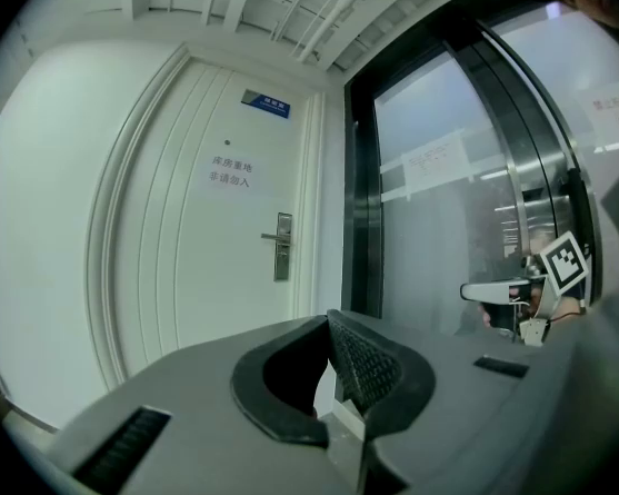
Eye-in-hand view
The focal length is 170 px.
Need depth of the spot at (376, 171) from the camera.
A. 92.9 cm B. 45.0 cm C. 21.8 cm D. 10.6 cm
A.
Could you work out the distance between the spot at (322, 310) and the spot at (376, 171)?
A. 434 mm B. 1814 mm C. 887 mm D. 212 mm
C.
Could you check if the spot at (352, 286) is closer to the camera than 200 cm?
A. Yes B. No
A.
